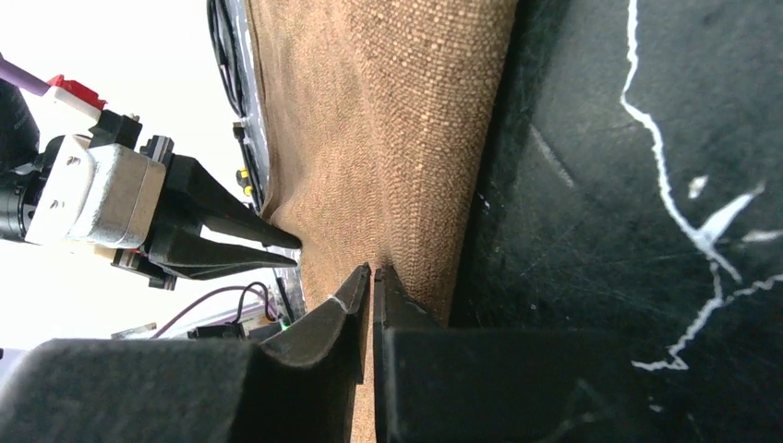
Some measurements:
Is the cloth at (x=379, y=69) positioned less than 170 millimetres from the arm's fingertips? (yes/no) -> Yes
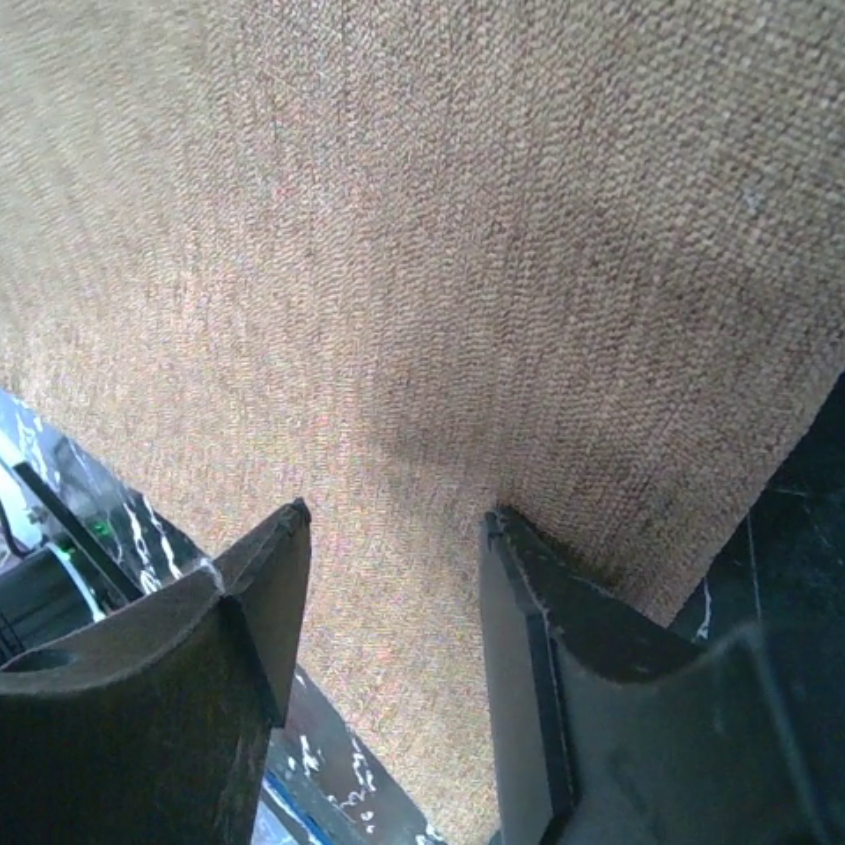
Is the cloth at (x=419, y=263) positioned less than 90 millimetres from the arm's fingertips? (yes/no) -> Yes
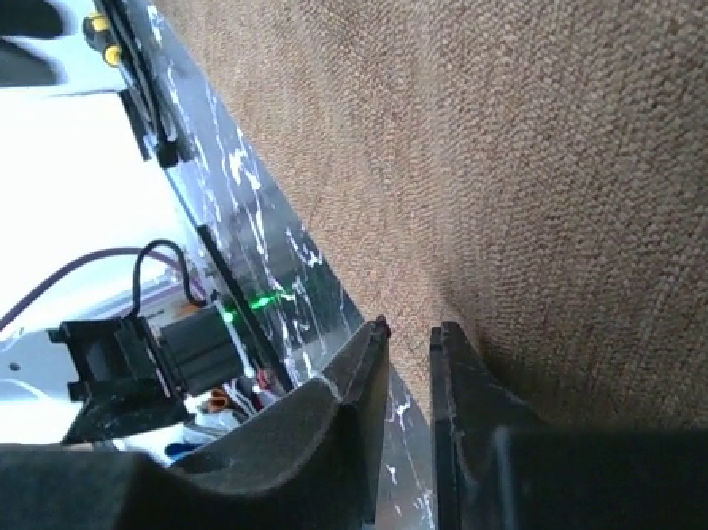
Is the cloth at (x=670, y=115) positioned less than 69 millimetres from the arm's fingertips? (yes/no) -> No
